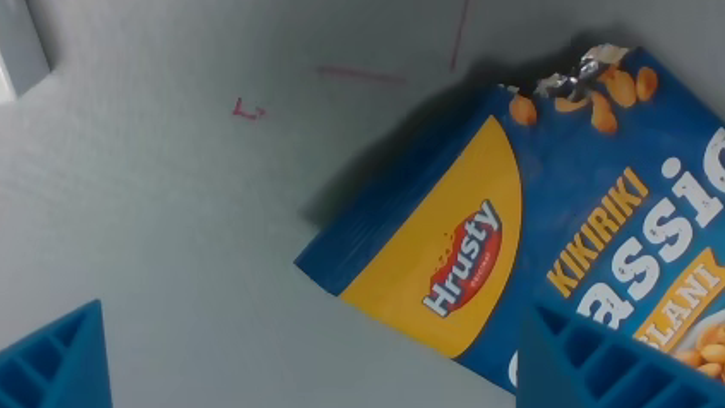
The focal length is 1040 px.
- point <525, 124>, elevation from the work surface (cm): 3.3
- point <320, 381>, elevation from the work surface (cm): 0.0
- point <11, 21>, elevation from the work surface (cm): 2.2
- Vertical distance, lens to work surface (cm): 38.6
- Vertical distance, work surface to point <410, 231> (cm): 3.7
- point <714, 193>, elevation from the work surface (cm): 4.3
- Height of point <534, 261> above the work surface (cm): 3.4
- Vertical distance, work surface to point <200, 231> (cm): 0.0
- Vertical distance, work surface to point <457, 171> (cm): 3.5
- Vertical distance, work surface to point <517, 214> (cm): 3.3
